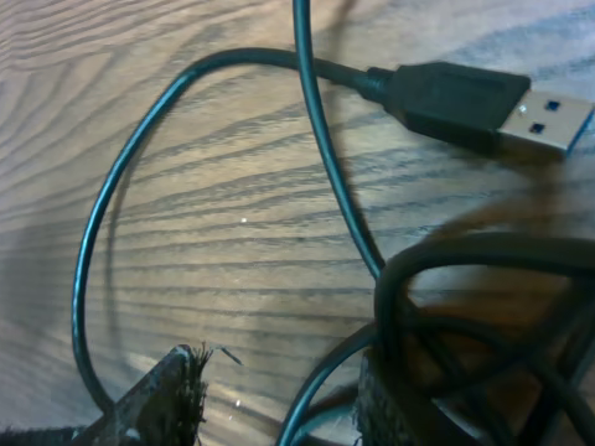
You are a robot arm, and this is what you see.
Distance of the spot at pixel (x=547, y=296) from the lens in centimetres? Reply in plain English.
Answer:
Along the camera's viewing axis, the spot at pixel (x=547, y=296) is 8.8 cm out.
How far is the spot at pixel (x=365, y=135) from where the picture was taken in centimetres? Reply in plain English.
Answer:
The depth of the spot at pixel (x=365, y=135) is 10.7 cm.
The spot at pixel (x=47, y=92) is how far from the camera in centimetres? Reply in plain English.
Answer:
The range from the camera to the spot at pixel (x=47, y=92) is 18.1 cm.
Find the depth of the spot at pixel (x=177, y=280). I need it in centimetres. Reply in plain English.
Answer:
Seen from the camera, the spot at pixel (x=177, y=280) lies at a depth of 14.1 cm.
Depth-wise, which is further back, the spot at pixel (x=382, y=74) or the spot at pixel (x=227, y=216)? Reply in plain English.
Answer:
In terms of distance to the camera, between the spot at pixel (x=382, y=74) and the spot at pixel (x=227, y=216) the larger belongs to the spot at pixel (x=227, y=216).
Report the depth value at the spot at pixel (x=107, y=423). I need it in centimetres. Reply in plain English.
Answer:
The distance from the camera to the spot at pixel (x=107, y=423) is 6.0 cm.
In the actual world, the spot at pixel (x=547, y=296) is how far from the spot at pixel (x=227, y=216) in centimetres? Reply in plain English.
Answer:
Going straight from the spot at pixel (x=547, y=296) to the spot at pixel (x=227, y=216) covers 8.9 cm.
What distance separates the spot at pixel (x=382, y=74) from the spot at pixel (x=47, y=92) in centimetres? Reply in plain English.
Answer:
The distance of the spot at pixel (x=382, y=74) from the spot at pixel (x=47, y=92) is about 16.1 cm.
